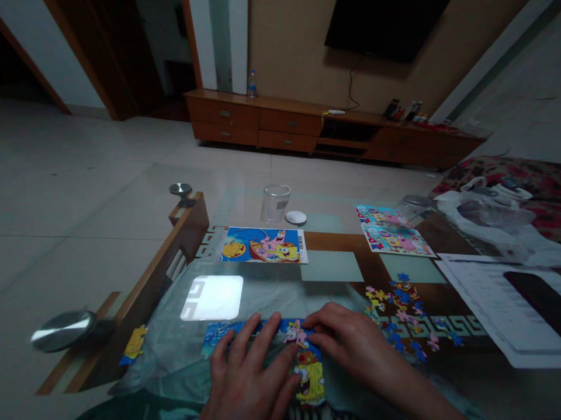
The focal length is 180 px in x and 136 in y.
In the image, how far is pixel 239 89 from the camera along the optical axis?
141.2 cm

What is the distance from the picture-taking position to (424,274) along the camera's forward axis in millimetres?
363

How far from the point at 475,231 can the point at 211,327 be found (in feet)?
2.193

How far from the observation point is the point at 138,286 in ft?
1.200

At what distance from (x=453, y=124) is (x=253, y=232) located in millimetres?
2248

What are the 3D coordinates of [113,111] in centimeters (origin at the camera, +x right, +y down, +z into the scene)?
(-147.8, -116.3, 167.4)

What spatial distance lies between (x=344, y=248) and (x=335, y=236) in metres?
0.238

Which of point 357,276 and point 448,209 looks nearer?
point 357,276

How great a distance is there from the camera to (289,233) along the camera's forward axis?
404 mm

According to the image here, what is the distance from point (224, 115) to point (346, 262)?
1464mm

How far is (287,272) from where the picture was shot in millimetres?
438

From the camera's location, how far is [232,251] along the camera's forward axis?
0.354m

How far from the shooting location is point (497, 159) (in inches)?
31.10

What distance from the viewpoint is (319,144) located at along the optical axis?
1476 millimetres

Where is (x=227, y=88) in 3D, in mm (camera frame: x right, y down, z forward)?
(-407, -1258, 1412)

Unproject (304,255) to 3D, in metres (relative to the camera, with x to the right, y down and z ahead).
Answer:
(0.048, 0.119, 0.364)

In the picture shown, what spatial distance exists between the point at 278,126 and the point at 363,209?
3.939 ft

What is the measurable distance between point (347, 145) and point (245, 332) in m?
1.731

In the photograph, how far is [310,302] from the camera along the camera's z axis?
1.277 ft
